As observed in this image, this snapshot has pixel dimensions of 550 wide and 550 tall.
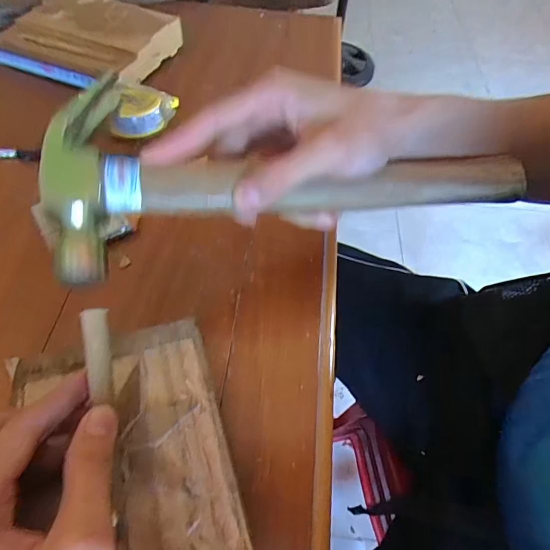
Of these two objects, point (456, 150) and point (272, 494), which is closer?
point (272, 494)

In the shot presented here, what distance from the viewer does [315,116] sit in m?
0.22

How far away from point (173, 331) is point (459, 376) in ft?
1.21

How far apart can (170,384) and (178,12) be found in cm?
51.5

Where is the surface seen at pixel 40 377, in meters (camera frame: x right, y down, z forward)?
(-0.137, 0.060, 0.223)

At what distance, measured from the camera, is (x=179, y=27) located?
0.46 metres

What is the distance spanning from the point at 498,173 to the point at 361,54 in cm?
170.5

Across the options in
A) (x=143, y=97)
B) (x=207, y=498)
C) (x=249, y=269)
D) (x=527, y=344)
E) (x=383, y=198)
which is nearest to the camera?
(x=207, y=498)

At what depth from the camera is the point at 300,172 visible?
0.21 m

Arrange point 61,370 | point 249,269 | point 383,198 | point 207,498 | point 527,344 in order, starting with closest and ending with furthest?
point 207,498 → point 61,370 → point 383,198 → point 249,269 → point 527,344

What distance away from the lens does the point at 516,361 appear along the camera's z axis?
438mm

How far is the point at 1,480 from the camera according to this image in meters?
0.15

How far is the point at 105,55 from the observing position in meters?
0.41

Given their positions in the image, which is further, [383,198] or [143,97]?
[143,97]

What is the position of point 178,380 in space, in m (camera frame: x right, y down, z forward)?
(-0.057, 0.063, 0.228)

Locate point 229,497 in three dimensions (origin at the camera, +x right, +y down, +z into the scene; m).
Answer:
(-0.023, 0.116, 0.198)

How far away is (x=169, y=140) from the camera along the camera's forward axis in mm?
220

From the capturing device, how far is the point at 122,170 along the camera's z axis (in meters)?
0.21

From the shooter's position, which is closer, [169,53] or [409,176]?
[409,176]

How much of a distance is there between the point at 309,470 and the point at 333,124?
0.698ft

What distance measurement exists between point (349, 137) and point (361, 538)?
2.866 feet

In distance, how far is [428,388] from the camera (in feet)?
1.52

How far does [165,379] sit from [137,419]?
1.01 inches
